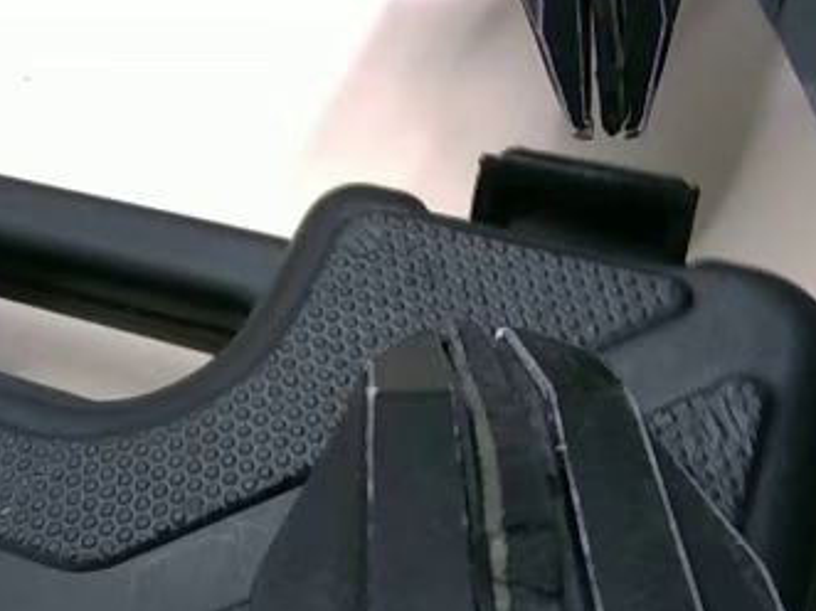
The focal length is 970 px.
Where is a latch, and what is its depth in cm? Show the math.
Pixel: (587, 203)
Endpoints: (477, 181), (690, 224)
Apparent size = √((690 − 477)² + (224 − 181)²) = 217 px
True size ≈ 3.1 cm
Distance = focal length × true size / apparent size = 970 × 3.1 / 217 = 13.9 cm
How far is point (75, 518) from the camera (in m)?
0.104
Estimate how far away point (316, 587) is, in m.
0.062
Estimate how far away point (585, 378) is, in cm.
8.4
